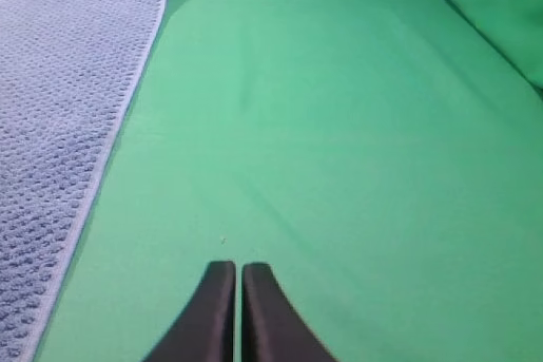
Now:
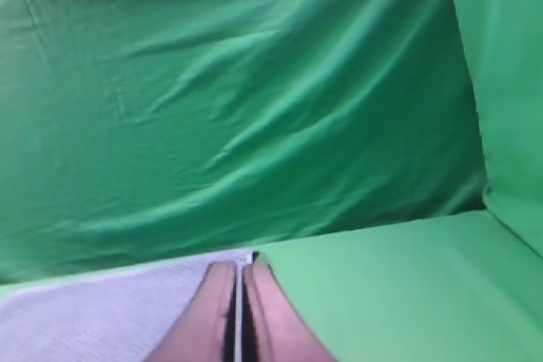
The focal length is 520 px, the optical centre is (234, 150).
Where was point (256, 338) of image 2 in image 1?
on the gripper
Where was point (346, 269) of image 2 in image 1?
[272, 9]
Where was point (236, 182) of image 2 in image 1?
out of view
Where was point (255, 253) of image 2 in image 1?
out of view
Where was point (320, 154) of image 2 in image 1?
out of view
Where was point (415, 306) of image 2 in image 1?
[337, 47]
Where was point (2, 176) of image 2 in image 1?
out of view
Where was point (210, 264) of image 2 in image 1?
out of view
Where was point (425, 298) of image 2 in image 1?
[349, 42]
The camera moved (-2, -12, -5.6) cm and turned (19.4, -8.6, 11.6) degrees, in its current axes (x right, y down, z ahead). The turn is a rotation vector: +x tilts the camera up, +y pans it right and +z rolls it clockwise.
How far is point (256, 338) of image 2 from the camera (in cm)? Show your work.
Same point in image 1: it moves with the camera, so can't triangulate
Depth ≈ 8.7 cm
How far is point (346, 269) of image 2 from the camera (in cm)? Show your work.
Same point in image 1: (272, 9)
Lens distortion: small
Corrected for the turn = (272, 9) rotated by (-19.4, 8.6, -11.6) degrees = (338, 174)
Disparity in y = 174 - 269 = -95 px
Pixels from centre = 174 - 150 = 24 px
Depth = (focal length · move down - pixels from centre · move ahead) / disparity = (520 · (-12) - 24 · (-5.6)) / (-95) = (-6240 - (-134.4)) / (-95) = -6105.6 / (-95) = 64.3 cm
